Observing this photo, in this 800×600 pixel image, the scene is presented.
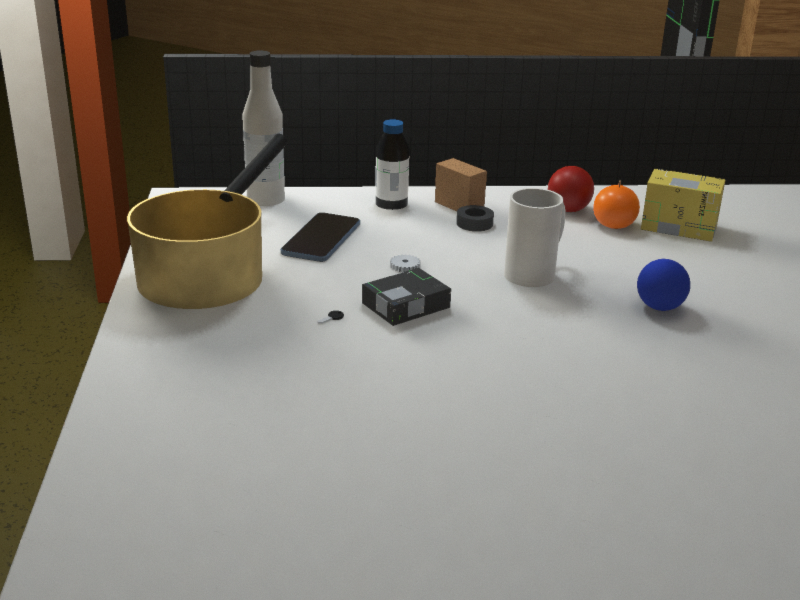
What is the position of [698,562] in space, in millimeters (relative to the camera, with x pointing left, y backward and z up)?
(-264, -904, -232)

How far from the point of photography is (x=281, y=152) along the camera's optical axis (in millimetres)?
1567

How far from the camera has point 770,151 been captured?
2032 millimetres

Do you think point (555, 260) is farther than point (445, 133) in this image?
No

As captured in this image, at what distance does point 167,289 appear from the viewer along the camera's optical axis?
128.1cm

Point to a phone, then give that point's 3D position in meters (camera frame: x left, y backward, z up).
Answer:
(320, 237), at (0.114, -1.471, 0.090)

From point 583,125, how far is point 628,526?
1178 mm

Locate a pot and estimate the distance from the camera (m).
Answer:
(207,260), 1.261 m

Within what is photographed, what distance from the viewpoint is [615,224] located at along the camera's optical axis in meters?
1.52

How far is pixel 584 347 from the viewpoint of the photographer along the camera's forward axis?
48.42 inches

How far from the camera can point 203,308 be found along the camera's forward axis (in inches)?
50.89

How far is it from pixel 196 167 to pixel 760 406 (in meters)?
1.21

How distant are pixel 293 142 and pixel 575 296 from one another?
80.1 cm

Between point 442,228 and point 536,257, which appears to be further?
point 442,228

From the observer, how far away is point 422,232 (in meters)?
1.51

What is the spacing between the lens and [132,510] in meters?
0.95

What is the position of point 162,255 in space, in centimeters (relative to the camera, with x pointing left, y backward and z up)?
(29.3, -125.8, 5.5)

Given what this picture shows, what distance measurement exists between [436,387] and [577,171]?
1.830 ft

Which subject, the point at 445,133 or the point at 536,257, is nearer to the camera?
the point at 536,257
